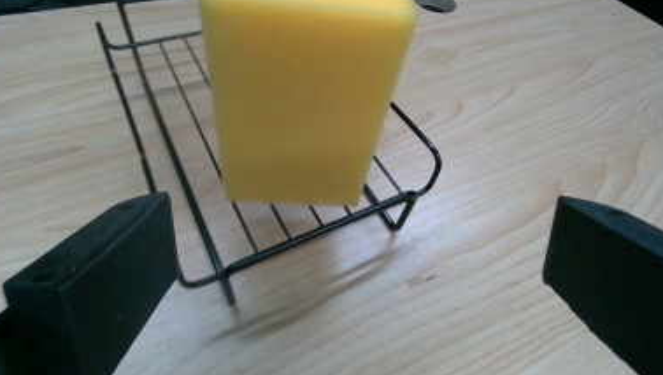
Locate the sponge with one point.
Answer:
(304, 86)

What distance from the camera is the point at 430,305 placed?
0.703 feet

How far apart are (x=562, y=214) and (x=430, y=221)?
16.2 cm

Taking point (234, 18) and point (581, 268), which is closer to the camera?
point (581, 268)

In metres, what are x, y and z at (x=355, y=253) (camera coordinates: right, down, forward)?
(0.014, 0.039, 0.227)

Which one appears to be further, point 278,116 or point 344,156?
point 344,156

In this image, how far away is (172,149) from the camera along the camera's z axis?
24.9cm

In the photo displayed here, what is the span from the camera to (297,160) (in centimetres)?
16.8

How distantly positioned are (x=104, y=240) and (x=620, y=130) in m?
0.40

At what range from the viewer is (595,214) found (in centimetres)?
8.1

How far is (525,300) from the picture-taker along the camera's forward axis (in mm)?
224

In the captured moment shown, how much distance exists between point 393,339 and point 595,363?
4.35 inches

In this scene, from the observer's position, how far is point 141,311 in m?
0.07

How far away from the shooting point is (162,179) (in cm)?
23.7

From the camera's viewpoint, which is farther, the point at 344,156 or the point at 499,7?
the point at 499,7

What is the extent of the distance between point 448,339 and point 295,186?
0.380ft

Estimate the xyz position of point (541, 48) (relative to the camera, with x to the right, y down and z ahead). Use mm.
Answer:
(217, -145, 397)

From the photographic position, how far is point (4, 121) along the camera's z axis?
0.25 m
